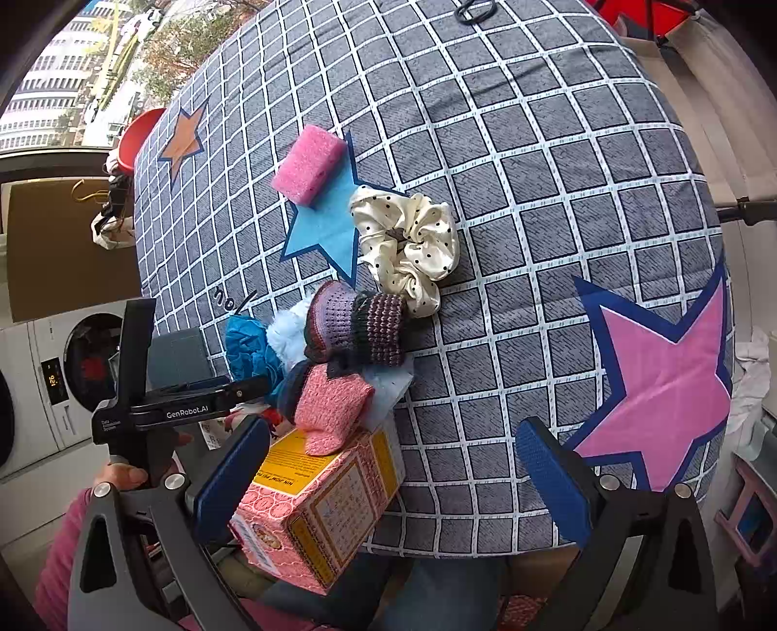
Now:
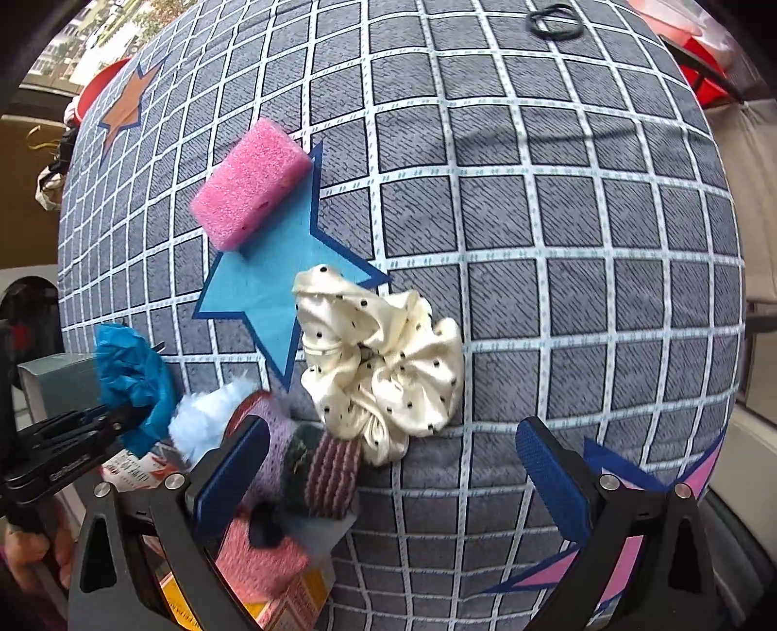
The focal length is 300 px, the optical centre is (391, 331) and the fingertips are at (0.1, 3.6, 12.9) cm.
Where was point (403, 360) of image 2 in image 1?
[418, 226]
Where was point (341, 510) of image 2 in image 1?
[394, 338]
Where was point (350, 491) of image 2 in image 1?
[399, 323]
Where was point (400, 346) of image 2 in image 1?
[415, 220]
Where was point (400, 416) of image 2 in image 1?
[424, 263]
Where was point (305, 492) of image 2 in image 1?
[367, 325]
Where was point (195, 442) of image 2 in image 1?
[288, 334]
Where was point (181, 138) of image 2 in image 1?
[246, 150]
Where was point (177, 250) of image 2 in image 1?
[261, 221]
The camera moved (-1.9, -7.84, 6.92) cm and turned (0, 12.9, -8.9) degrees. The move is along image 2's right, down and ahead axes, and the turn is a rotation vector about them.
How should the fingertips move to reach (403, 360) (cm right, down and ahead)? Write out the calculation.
Same point in image 1: (418, 226)
Lens distortion: small
With the camera's turn undone = (418, 226) rotated by (0, -12.9, 8.9) degrees = (366, 226)
Parallax in y = 226 - 360 = -134 px
Pixels from centre = 226 - 331 = -105 px
Depth = (focal length * move down - pixels from centre * move ahead) / parallax = (300 * (-7.84) - (-105) * 6.92) / (-134) = (-2352 - (-726.6)) / (-134) = -1625.4 / (-134) = 12.1 cm
Right of the camera = (x - centre x) * depth / focal length = (403 - 391) * 12.1 / 300 = 0.5 cm
Down from the camera = (y - centre y) * depth / focal length = (360 - 331) * 12.1 / 300 = 1.2 cm
From the fingertips = (right, down, depth) - fingertips = (0.5, 1.2, 12.1) - (0.1, 3.6, 12.9) = (0.4, -2.4, -0.8) cm
Between the fingers? no
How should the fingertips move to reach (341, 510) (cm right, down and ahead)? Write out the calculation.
Same point in image 1: (394, 338)
Lens distortion: too large to triangulate
Depth by eye ≈ 11.9 cm
Right of the camera ≈ -2.3 cm
Down from the camera ≈ 8.3 cm
From the fingertips = (right, down, depth) - fingertips = (-2.3, 8.3, 11.9) - (0.1, 3.6, 12.9) = (-2.4, 4.7, -1.0) cm
Between the fingers? no
